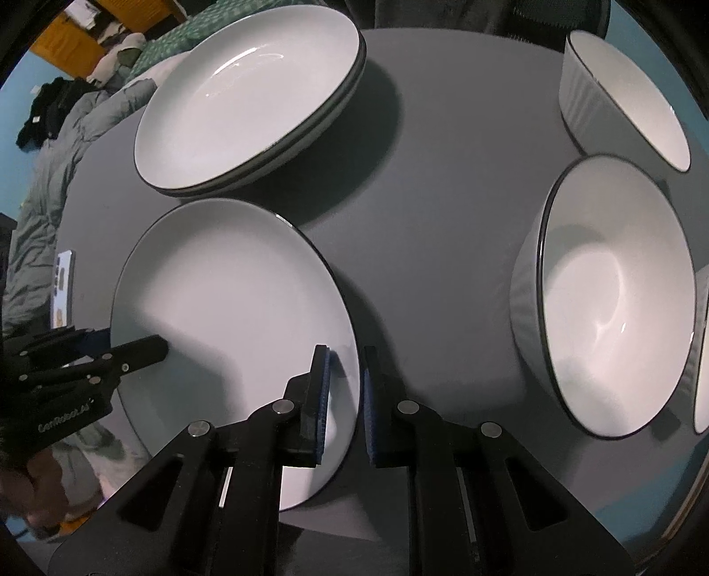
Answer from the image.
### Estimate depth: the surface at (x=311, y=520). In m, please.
0.132

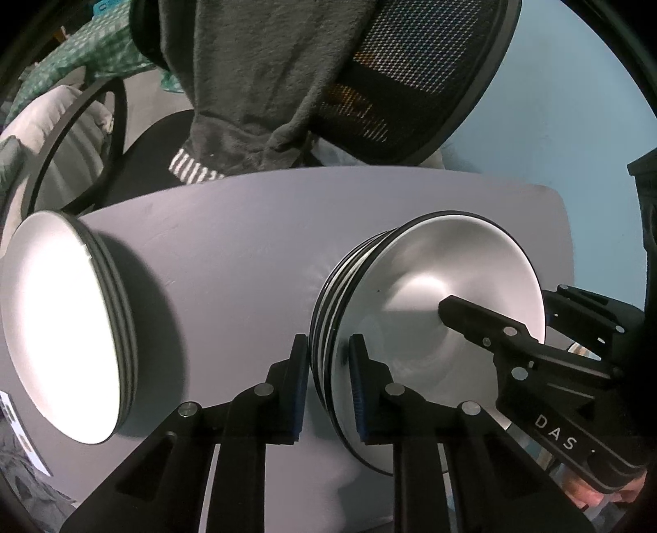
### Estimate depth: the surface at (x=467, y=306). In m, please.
0.112

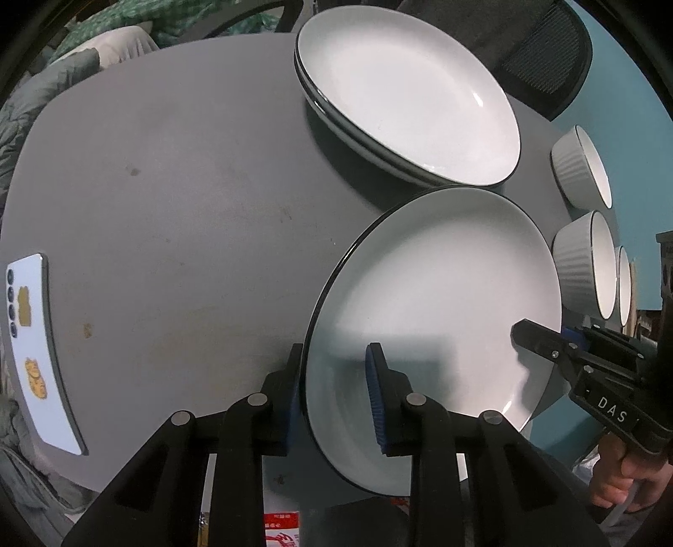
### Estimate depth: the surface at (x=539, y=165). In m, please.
0.182

